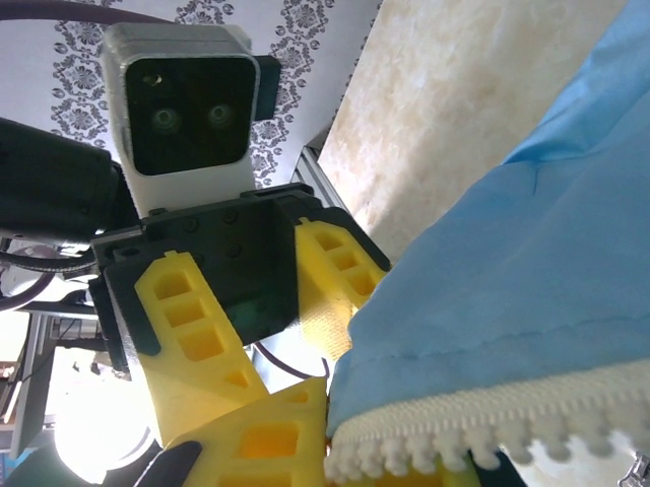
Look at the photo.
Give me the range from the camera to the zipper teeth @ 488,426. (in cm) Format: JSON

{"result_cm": 4.7}

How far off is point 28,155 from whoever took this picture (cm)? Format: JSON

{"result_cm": 18.1}

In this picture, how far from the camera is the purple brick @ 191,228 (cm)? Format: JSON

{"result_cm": null}

